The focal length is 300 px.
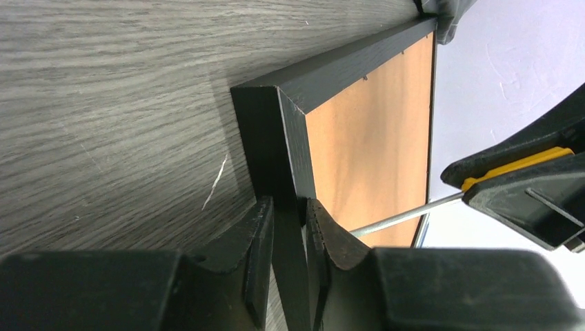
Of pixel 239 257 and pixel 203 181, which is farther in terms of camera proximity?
pixel 203 181

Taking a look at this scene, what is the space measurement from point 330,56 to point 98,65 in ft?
0.43

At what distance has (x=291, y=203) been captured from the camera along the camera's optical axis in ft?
0.46

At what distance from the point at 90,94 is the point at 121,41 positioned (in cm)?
1.9

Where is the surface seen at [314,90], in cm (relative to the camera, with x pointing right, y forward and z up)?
(1.1, 14.5, 3.7)

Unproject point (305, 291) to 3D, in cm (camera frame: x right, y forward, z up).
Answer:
(0.7, 16.3, -6.8)

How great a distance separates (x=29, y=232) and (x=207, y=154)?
61 millimetres

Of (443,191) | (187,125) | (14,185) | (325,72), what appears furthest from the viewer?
(443,191)

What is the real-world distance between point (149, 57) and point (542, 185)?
21.2 centimetres

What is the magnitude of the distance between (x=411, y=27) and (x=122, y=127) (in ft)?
1.14

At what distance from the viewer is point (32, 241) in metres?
0.08

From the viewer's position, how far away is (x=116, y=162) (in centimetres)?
9.2

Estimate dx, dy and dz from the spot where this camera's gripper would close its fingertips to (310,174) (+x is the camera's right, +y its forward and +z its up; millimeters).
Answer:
(11, 0, 14)

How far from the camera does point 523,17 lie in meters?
0.56

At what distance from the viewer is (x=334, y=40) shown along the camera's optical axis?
0.693 ft

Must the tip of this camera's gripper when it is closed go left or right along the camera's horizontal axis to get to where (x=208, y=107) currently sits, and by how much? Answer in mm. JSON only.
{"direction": "left", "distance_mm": 31}

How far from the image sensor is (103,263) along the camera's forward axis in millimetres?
33

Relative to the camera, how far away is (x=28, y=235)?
2.95 inches

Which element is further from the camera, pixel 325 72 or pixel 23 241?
pixel 325 72

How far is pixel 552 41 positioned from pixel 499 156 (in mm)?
567

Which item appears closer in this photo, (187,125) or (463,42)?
(187,125)

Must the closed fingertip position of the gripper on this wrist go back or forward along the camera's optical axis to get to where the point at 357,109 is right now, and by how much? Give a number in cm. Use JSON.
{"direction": "forward", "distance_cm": 7.3}

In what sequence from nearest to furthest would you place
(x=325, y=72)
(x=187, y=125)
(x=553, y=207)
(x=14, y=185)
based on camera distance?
1. (x=14, y=185)
2. (x=187, y=125)
3. (x=325, y=72)
4. (x=553, y=207)

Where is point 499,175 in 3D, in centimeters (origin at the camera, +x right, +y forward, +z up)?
(12.0, 17.1, -0.5)

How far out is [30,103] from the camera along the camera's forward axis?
73 millimetres

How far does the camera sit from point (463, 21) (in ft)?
2.00

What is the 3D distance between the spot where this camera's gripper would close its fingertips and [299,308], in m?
0.07
